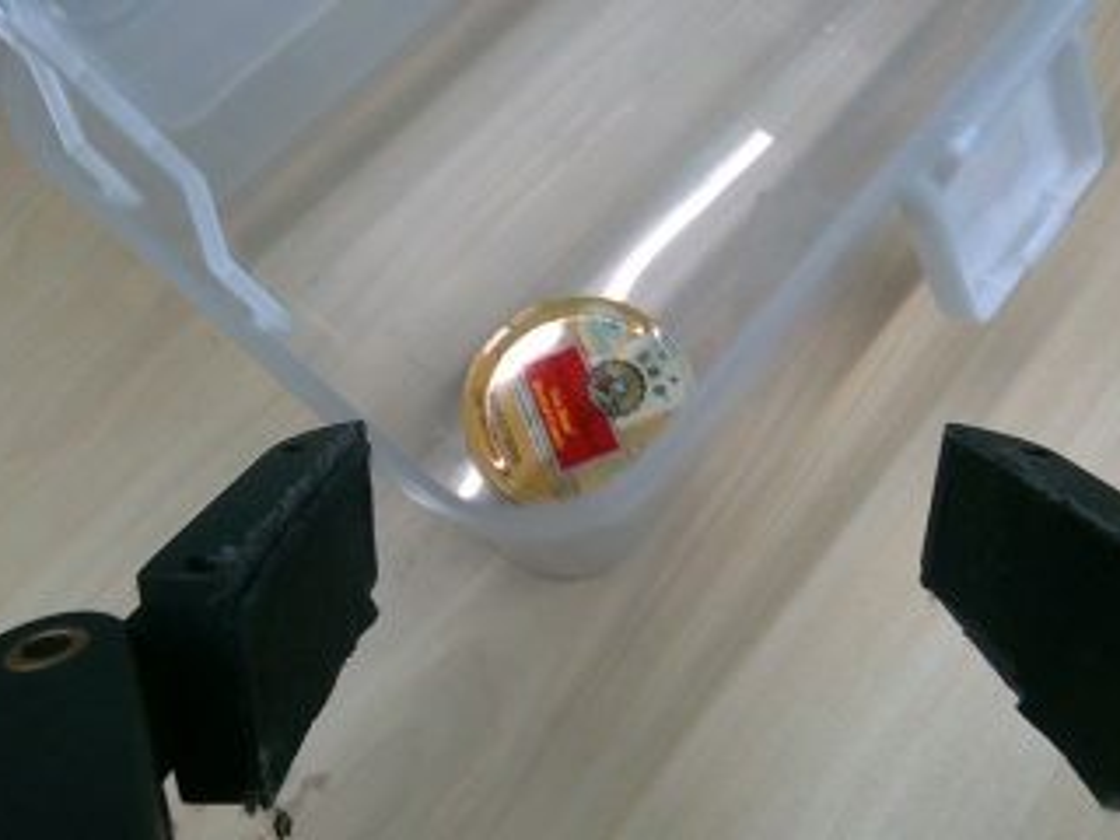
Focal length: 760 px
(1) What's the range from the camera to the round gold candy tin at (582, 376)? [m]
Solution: 0.226 meters
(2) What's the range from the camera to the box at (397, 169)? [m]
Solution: 0.287 meters
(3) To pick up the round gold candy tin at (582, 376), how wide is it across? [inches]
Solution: 2.7 inches
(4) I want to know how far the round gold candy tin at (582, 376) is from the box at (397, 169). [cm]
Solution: 12.4 centimeters
